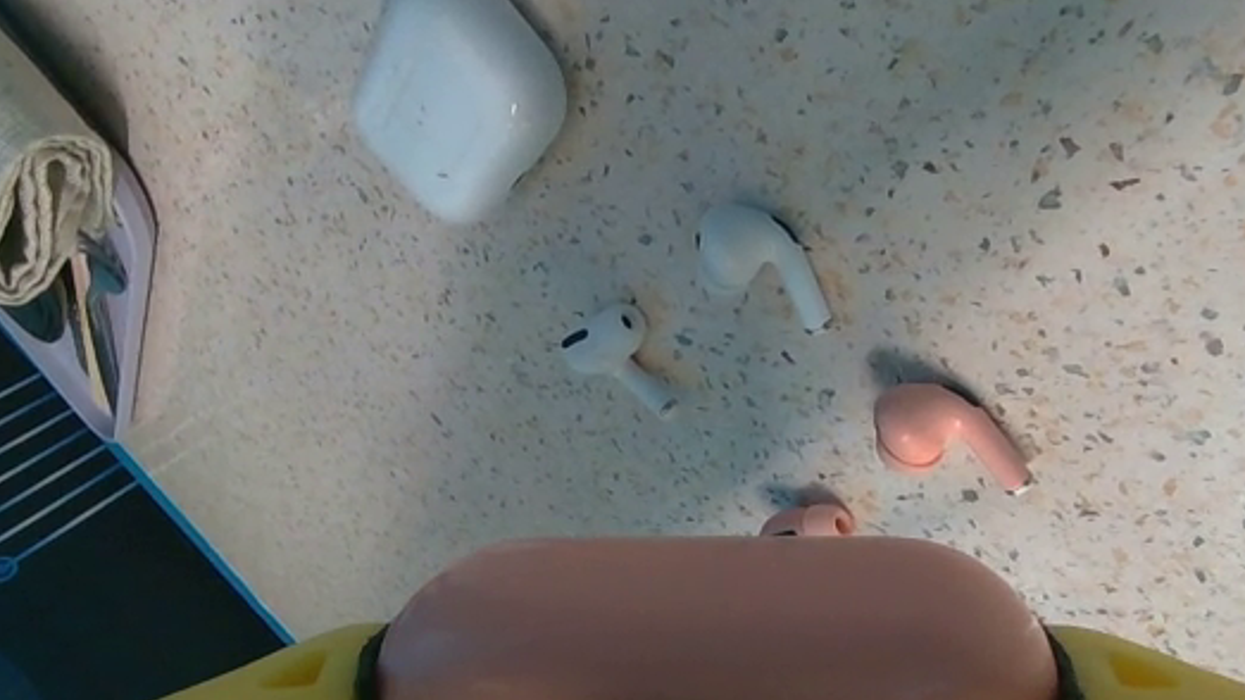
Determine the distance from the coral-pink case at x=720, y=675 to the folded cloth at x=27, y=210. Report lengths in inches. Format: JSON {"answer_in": 13.8}
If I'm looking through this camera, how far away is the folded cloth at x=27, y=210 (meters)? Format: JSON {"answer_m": 0.319}
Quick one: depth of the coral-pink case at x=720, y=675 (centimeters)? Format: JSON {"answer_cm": 6.9}
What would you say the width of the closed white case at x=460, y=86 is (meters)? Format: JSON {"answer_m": 0.044}
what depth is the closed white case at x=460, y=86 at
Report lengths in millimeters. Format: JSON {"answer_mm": 191}
